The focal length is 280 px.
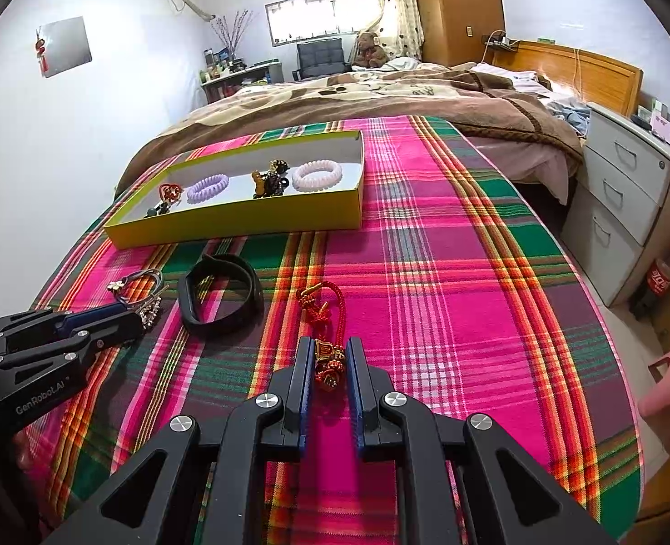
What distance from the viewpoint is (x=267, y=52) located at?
2.196 meters

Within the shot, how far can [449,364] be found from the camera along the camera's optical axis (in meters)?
0.122

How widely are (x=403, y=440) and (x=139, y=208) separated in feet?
1.209

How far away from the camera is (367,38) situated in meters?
1.965

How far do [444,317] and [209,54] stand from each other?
3.257m

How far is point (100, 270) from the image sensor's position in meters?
0.228

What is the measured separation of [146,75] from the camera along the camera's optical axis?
1.328 m

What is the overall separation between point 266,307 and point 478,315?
4.84 inches

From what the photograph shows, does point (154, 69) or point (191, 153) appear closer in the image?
point (191, 153)

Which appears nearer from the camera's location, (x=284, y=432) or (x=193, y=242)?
(x=284, y=432)

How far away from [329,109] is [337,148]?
59.5cm

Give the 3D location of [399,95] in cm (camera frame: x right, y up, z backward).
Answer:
(23.9, 64.8, -86.0)

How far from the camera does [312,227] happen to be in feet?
0.687

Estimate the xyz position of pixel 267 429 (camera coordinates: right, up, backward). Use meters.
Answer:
(-0.019, -0.044, -0.068)

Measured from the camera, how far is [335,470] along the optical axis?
94mm

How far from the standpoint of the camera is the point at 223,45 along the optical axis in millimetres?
2047

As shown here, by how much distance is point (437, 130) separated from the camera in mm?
363

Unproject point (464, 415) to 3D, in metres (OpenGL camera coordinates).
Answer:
(0.058, -0.063, -0.102)

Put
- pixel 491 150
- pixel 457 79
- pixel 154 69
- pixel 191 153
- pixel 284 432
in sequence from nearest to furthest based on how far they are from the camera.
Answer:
pixel 284 432 → pixel 191 153 → pixel 491 150 → pixel 457 79 → pixel 154 69

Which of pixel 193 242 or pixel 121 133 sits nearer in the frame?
pixel 193 242

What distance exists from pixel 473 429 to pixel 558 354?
0.317ft

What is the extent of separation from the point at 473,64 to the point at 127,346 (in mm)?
2480

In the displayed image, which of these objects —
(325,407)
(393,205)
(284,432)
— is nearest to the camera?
(284,432)
